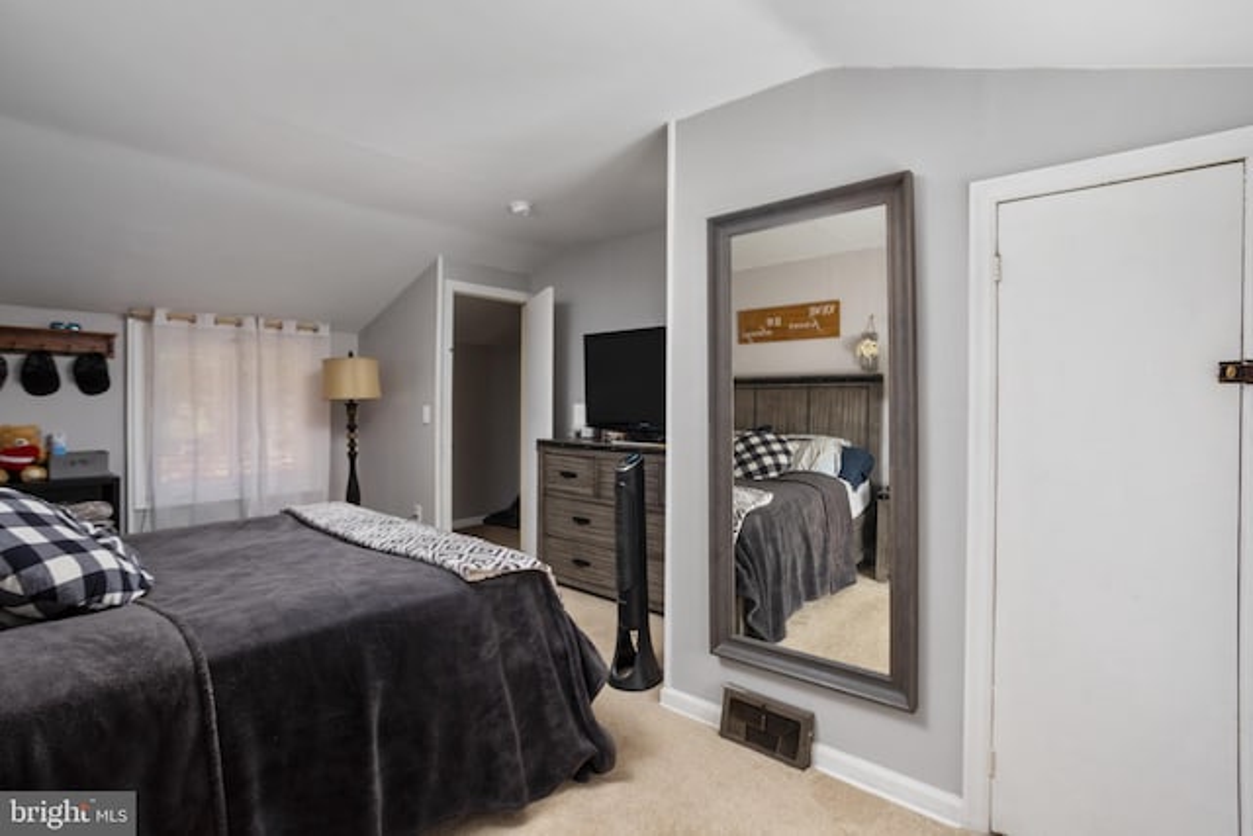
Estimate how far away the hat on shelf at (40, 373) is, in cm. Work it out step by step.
Opposite edges: (40, 351), (40, 397)
Actual size ≈ 26.8 cm
Size in the image = 397 - 351 = 46 px
Focal length ≈ 600 px
Depth = focal length · actual size / size in the image = 600 · 26.8 / 46 = 349.6 cm
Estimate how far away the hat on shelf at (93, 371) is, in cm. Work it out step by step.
Opposite edges: (91, 352), (91, 396)
Actual size ≈ 27.0 cm
Size in the image = 396 - 352 = 44 px
Depth = focal length · actual size / size in the image = 600 · 27.0 / 44 = 368.2 cm
